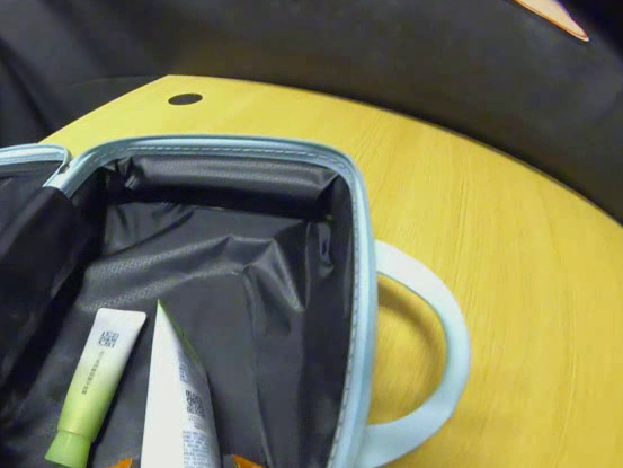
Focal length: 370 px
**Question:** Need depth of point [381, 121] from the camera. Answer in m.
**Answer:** 0.558 m

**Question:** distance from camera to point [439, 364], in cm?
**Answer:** 25.2 cm

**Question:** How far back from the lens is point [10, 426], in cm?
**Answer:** 14.3 cm

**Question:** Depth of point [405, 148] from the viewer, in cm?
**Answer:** 50.0 cm

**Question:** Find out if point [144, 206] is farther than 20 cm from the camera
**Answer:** yes

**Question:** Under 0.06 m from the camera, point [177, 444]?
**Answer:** no

